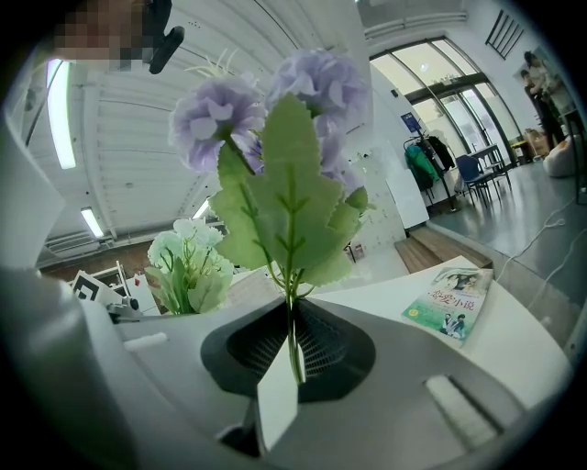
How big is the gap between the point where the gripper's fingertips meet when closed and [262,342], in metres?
0.040

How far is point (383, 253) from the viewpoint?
227.2 centimetres

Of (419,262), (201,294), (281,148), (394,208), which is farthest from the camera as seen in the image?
(394,208)

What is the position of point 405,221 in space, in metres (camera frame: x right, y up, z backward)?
(2.067, 0.208, -2.135)

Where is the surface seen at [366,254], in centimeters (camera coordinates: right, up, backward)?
(144.6, -43.0, -253.8)

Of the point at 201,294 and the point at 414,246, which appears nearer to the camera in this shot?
the point at 201,294

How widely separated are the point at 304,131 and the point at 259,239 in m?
0.072

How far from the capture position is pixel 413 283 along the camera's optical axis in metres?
0.327

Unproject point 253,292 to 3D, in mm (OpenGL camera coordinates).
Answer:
(-457, -687, -1502)

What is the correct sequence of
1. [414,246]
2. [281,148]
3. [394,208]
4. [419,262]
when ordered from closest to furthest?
[281,148], [419,262], [414,246], [394,208]

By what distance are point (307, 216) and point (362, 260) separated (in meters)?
2.841

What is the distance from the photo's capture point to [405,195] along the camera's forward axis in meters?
2.102

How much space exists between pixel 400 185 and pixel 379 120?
152.7 centimetres

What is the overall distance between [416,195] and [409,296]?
272.0cm

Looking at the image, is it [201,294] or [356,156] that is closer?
[201,294]

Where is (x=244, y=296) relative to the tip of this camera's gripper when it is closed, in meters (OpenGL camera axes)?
(-0.527, -0.648, -1.291)

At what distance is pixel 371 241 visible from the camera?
2.465 m

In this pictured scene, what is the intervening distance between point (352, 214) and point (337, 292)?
510 mm

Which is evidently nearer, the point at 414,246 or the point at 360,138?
the point at 414,246

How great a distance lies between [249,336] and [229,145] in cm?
11.7

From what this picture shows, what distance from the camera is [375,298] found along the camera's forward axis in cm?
36.4

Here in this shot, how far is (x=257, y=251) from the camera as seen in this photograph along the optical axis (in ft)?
0.312

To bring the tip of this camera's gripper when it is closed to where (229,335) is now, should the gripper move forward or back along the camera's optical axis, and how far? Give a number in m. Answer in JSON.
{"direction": "back", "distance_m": 0.054}

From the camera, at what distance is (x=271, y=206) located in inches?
3.21

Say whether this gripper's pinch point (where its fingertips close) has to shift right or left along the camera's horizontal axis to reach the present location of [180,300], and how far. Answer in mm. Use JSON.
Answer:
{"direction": "left", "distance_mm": 137}

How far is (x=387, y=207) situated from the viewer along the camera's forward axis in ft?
7.464

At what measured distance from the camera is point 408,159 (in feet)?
6.634
